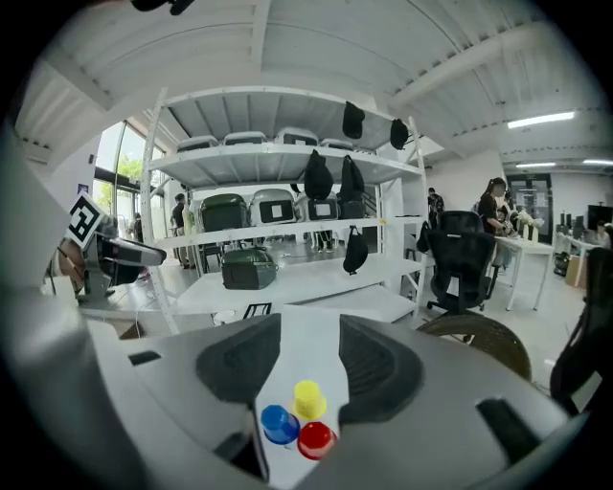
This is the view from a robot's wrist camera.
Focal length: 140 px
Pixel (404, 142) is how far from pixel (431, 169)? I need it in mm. 4270 millimetres
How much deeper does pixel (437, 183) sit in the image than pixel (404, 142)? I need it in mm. 2486 millimetres
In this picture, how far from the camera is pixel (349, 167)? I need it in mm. 735 millimetres
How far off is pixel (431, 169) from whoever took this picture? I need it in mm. 3418 millimetres
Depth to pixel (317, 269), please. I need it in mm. 1204 millimetres
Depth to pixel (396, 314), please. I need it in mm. 1139 millimetres
